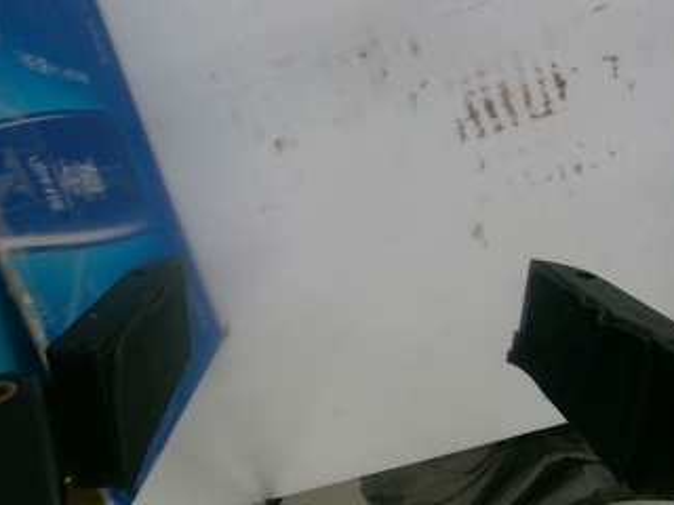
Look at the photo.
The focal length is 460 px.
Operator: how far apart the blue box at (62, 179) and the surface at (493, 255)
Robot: roughly 10.3 inches
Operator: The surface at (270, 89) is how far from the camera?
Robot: Estimated at 11.2 inches.
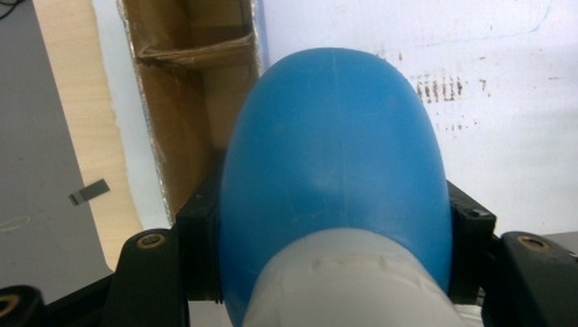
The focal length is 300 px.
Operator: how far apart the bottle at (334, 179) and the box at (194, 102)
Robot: roughly 12.7 inches
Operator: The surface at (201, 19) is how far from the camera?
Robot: Estimated at 14.9 inches.
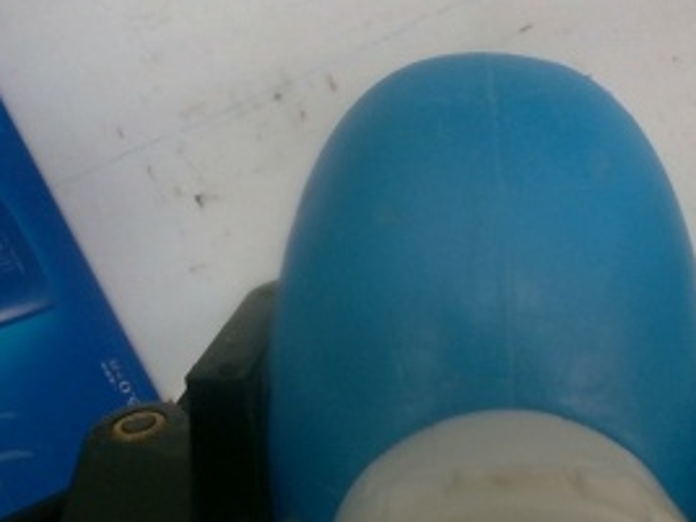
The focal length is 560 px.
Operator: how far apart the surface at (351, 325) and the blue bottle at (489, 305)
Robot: roughly 0.7 inches
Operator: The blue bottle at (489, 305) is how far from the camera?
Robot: Estimated at 2.7 inches.
